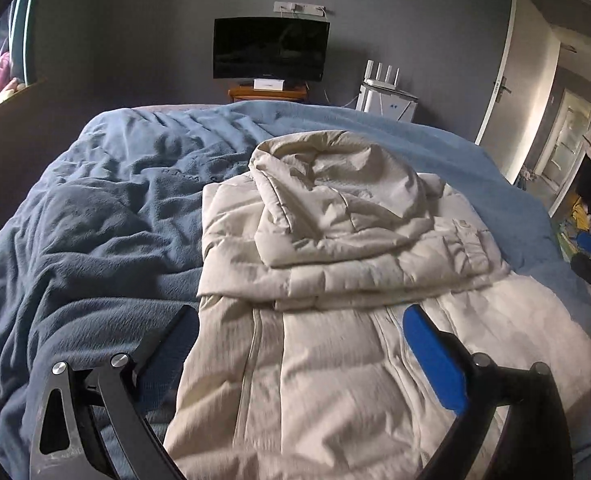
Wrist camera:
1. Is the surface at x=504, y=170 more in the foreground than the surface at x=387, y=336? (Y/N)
N
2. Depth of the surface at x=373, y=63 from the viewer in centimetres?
130.7
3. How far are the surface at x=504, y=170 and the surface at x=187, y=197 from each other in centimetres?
262.9
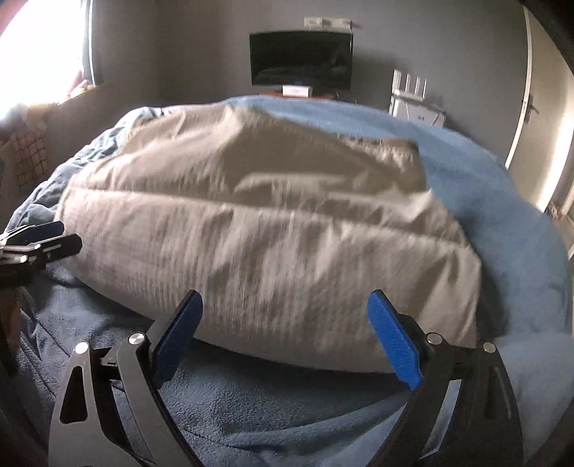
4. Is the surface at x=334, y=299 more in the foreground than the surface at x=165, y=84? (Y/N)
Y
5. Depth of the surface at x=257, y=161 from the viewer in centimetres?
16.7
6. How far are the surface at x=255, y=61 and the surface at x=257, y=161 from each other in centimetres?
159.0
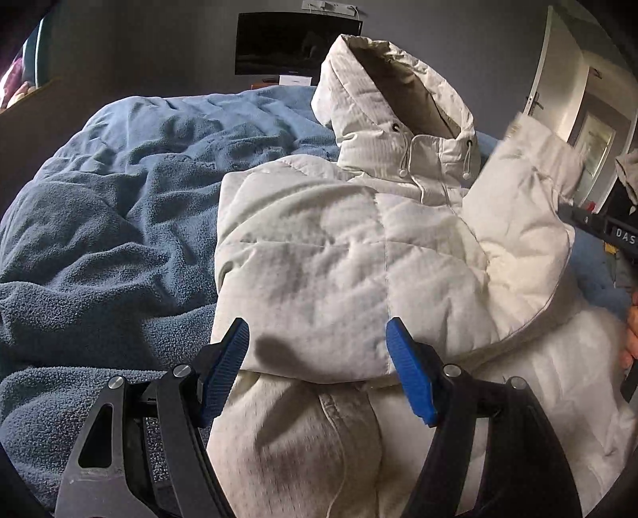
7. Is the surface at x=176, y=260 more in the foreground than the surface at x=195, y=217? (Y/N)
Y
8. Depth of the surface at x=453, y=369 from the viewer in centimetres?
7.1
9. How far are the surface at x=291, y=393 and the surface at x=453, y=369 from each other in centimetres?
8.4
